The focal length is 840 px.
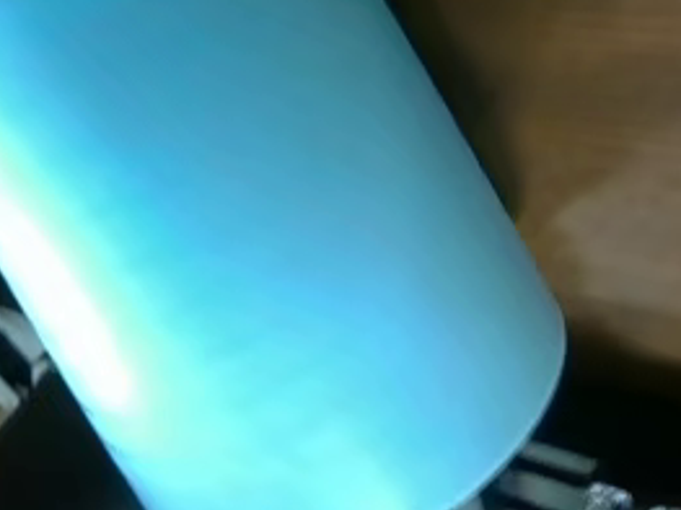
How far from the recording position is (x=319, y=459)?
3.98 inches

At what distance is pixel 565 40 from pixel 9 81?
0.247ft

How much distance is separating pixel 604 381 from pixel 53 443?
12.6 centimetres

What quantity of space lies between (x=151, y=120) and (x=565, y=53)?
0.205 ft

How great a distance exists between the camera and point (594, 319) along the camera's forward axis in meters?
0.163

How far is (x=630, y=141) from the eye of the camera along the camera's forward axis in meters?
0.128

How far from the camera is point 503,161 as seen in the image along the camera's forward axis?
14.5 centimetres

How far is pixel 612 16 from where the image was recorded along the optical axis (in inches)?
4.55

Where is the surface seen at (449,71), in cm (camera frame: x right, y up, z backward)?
(1.8, 2.9, -13.6)

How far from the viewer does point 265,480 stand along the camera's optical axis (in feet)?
0.336

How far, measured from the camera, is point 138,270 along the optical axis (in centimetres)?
9.9

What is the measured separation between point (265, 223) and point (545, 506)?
0.115m

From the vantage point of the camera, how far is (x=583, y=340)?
16.9cm

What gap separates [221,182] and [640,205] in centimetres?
7.4

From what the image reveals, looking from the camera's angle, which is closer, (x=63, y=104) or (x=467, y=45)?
(x=63, y=104)

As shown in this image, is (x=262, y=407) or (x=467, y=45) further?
(x=467, y=45)

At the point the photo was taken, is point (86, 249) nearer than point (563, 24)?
Yes

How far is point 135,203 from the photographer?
0.318ft

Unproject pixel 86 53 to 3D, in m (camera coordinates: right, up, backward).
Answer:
(-0.028, 0.022, -0.094)

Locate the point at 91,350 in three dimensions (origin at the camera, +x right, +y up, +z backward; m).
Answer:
(-0.031, -0.012, -0.105)

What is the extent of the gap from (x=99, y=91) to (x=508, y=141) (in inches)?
2.82
